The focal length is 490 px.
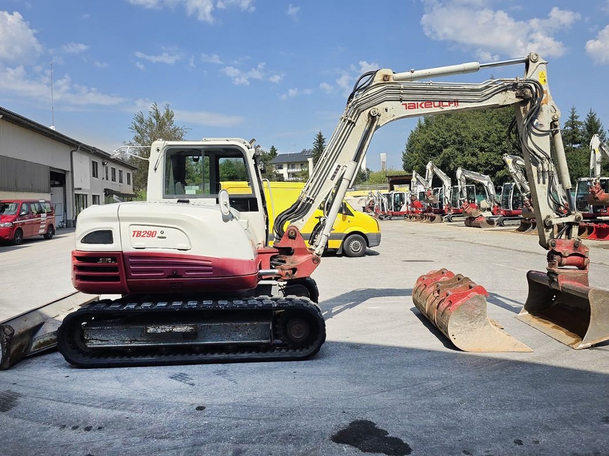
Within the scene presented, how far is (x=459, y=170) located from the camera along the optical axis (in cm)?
3453

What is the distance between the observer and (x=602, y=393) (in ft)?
14.5

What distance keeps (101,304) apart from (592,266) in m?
12.3

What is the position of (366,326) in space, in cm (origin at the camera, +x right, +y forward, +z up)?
(90, 712, -144)

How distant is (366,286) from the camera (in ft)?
34.0

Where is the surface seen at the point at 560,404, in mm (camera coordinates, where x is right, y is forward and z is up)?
(2244, 4224, -1547)

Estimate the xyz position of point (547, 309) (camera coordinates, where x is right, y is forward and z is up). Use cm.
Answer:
(358, 713, -120)

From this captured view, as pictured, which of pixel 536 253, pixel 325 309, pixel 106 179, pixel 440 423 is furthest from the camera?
pixel 106 179

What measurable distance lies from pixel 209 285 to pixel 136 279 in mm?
775

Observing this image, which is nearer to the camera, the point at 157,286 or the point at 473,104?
the point at 157,286

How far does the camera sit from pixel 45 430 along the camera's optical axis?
400 centimetres

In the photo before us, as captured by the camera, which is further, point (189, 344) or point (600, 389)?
point (189, 344)

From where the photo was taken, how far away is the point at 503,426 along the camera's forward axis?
383 centimetres

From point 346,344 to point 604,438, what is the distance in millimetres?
3101

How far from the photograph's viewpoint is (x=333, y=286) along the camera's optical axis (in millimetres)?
10480

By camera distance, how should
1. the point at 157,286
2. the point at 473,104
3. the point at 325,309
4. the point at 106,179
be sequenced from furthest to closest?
the point at 106,179, the point at 325,309, the point at 473,104, the point at 157,286

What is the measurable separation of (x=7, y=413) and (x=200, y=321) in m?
1.90

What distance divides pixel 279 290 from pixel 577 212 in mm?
4222

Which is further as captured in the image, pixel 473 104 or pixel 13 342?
pixel 473 104

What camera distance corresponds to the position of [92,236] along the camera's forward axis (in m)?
5.27

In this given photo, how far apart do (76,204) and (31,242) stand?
55.7 feet

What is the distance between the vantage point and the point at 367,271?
12535 millimetres

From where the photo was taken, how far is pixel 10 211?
73.9ft
